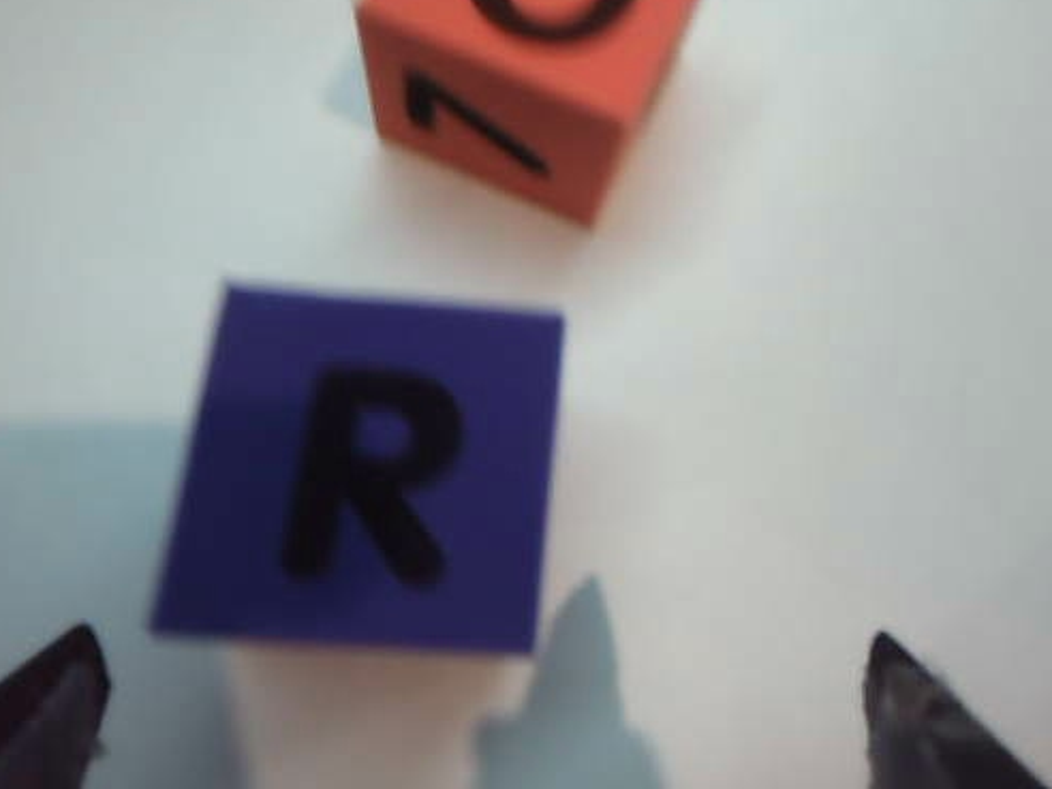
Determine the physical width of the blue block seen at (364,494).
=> 0.049 meters
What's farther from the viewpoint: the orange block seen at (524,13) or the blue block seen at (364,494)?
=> the orange block
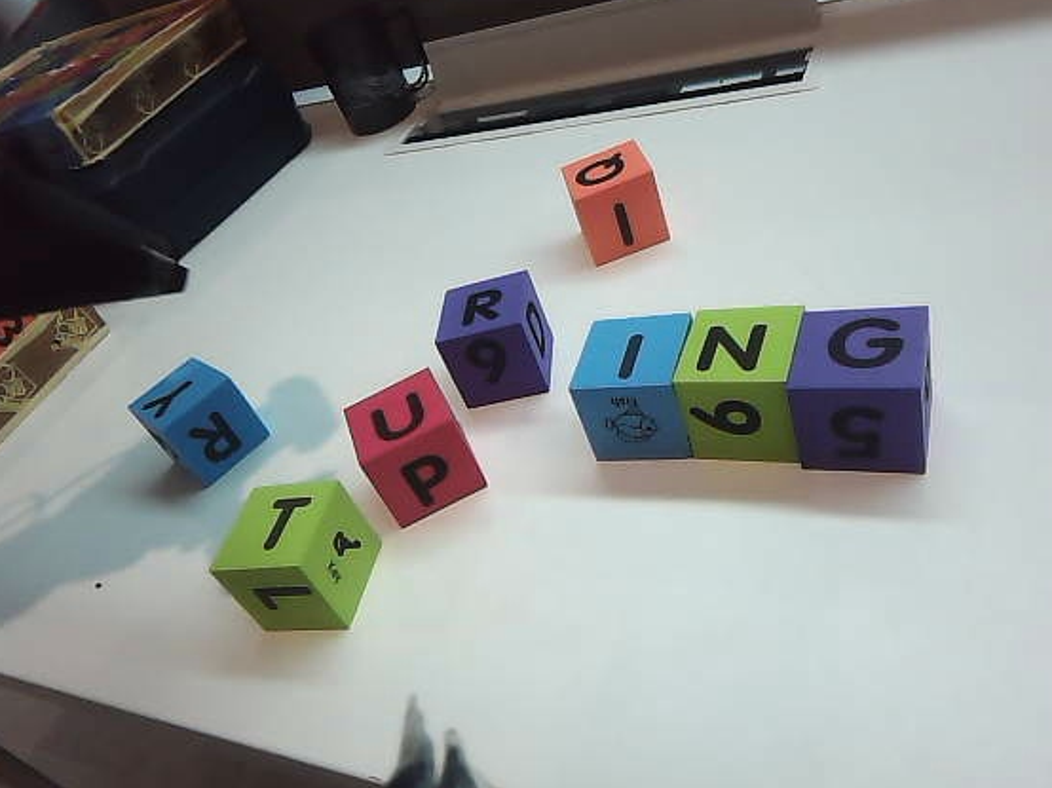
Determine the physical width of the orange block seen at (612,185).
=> 0.051 meters
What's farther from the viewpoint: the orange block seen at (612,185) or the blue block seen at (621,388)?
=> the orange block
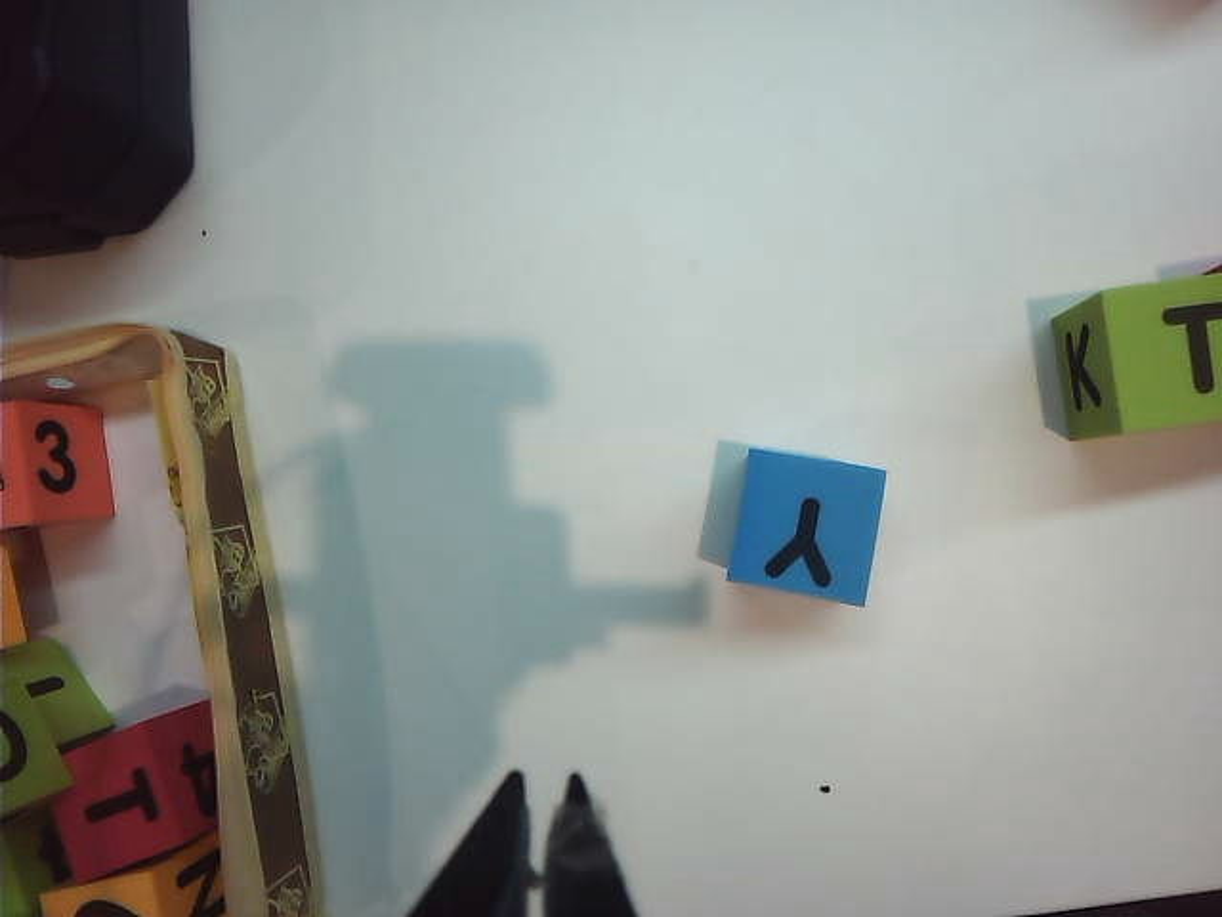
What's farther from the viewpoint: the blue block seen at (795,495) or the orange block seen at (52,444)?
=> the orange block
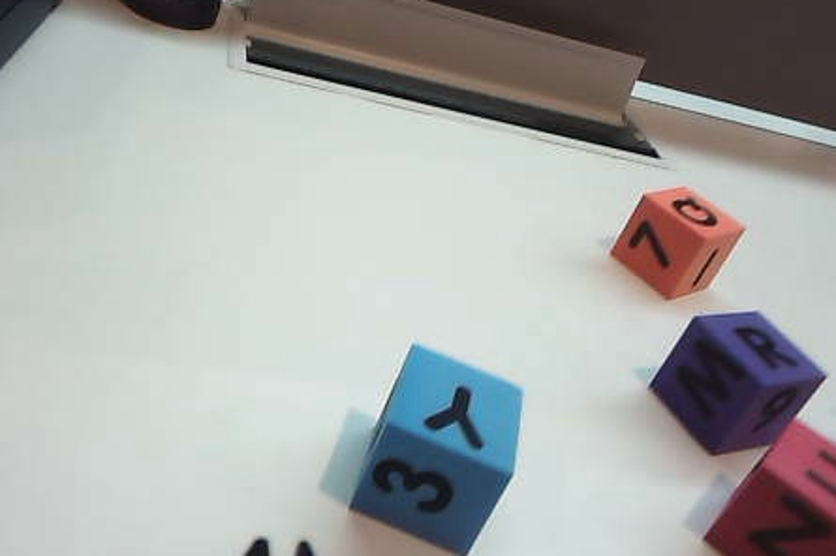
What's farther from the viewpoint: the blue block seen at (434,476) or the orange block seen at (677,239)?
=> the orange block
